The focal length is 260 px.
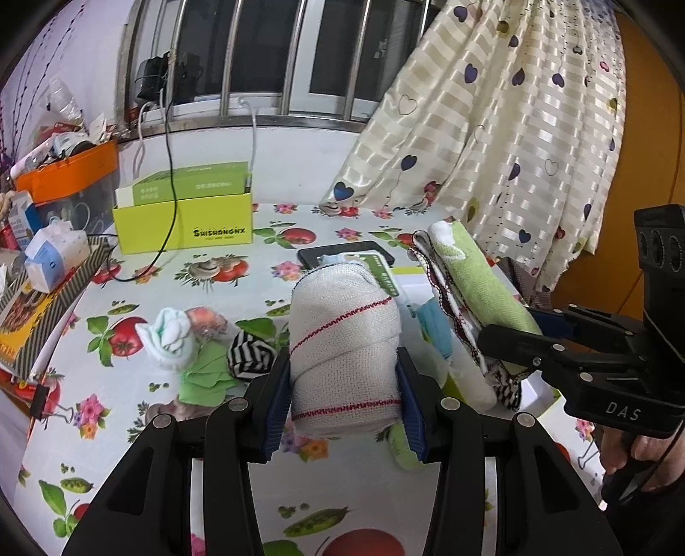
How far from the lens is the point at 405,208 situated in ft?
2.184

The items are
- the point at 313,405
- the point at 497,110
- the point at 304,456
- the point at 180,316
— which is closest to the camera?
the point at 313,405

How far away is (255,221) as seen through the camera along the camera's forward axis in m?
0.528

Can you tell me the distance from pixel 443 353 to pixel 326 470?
178 mm

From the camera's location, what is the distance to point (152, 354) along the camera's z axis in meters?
0.192

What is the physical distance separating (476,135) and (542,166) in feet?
0.974

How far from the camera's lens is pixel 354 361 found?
0.095 meters

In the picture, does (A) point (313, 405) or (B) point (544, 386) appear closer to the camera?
(A) point (313, 405)

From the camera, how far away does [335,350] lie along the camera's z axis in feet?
0.321

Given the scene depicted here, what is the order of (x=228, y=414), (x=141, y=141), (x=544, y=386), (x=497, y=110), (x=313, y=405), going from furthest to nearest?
(x=497, y=110)
(x=141, y=141)
(x=544, y=386)
(x=313, y=405)
(x=228, y=414)

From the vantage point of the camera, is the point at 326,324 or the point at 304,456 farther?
the point at 304,456

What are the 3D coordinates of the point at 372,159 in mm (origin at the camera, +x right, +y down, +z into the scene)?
(72, -289, 545)

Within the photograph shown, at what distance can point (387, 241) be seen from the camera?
54.0 cm

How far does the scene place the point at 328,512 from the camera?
156mm

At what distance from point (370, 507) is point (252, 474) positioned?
103 millimetres

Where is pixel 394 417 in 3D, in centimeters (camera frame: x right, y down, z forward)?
(2.0, 4.9, 8.8)

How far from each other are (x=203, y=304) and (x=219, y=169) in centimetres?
24.7

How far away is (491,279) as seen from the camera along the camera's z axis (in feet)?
0.426

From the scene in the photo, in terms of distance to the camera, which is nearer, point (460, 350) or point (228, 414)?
point (228, 414)

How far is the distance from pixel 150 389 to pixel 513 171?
969mm

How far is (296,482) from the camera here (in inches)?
6.86

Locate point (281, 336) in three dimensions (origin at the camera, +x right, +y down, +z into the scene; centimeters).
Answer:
(-6.9, 5.8, 30.0)

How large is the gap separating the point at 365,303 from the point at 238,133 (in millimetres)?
557
